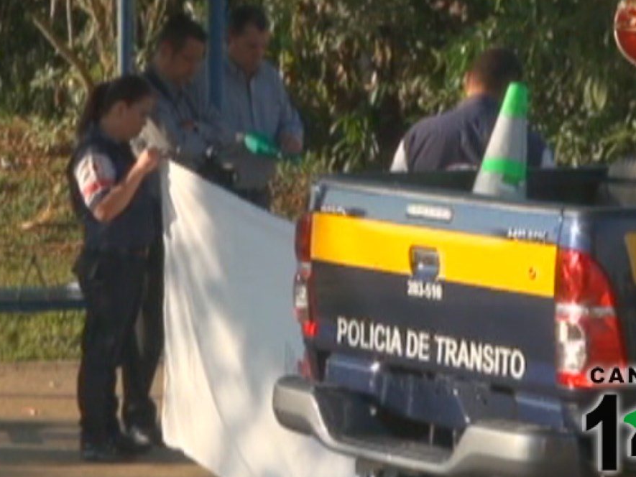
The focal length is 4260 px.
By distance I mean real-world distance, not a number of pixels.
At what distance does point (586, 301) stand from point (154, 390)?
880cm

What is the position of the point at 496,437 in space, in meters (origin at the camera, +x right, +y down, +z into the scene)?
(0.56, 0.62, 13.34)

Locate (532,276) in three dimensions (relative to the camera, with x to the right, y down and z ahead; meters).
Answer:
(0.67, 0.12, 13.39)

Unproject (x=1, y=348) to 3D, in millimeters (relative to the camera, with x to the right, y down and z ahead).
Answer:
(-1773, 617, 23857)

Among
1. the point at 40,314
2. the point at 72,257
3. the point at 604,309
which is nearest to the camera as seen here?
the point at 604,309

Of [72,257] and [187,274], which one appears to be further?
[72,257]

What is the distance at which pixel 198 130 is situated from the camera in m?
19.2

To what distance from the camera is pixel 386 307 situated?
47.9ft

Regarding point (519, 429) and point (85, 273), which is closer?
point (519, 429)

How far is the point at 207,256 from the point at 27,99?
2149 cm

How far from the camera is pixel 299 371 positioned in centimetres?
1680

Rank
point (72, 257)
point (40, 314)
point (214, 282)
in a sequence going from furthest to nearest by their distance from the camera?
point (72, 257), point (40, 314), point (214, 282)

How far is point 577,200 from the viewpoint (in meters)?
16.7

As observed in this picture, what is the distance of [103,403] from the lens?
18570 millimetres

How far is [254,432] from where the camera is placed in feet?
58.8

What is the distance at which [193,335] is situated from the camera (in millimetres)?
18411

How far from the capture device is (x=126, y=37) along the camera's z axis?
68.8 feet

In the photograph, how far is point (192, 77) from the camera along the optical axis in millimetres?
19488

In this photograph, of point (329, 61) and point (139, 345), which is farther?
point (329, 61)

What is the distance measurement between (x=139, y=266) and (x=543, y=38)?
9.76 meters

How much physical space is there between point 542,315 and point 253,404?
4.76 metres

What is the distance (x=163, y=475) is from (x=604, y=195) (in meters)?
2.85

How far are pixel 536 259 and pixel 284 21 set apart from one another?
17520 mm
